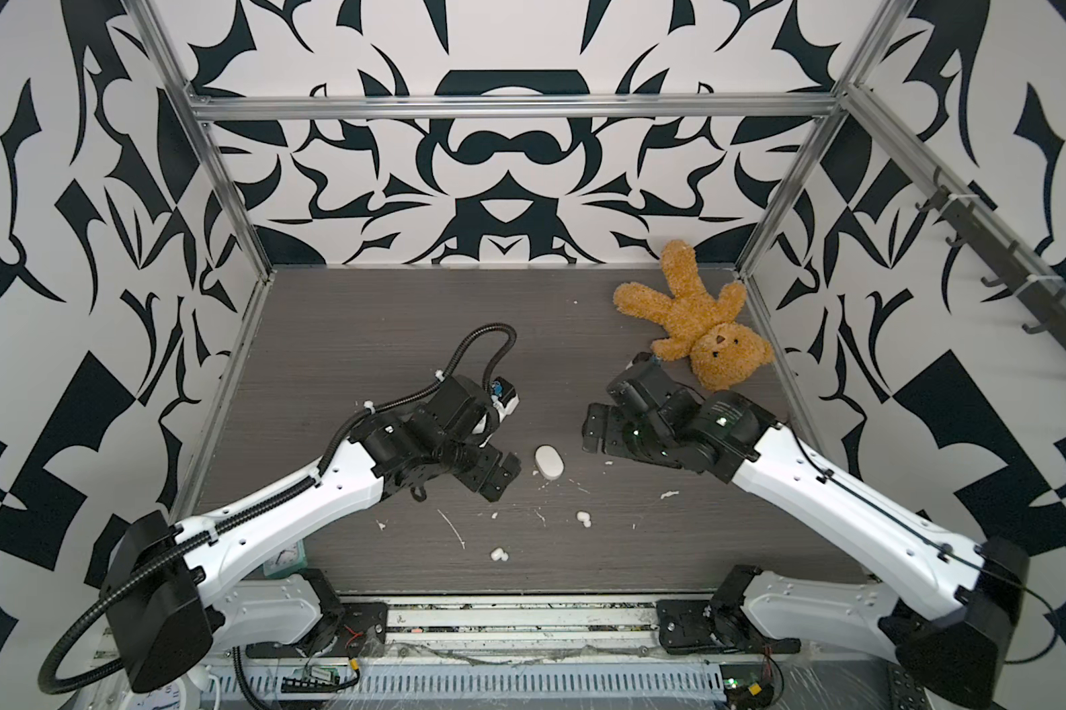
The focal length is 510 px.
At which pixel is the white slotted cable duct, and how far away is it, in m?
(637, 680), 0.723 m
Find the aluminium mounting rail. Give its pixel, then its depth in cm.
(462, 626), 76.5 cm
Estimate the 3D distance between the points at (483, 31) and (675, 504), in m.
0.880
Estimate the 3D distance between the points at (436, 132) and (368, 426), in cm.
68.2
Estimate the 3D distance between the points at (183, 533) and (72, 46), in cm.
69.5
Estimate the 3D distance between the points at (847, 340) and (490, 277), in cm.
73.8
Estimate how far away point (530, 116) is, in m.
0.989
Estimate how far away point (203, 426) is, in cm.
103.0
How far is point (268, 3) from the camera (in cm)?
82.7
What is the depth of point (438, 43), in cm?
88.4
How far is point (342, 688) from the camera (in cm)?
71.3
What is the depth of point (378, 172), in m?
1.086
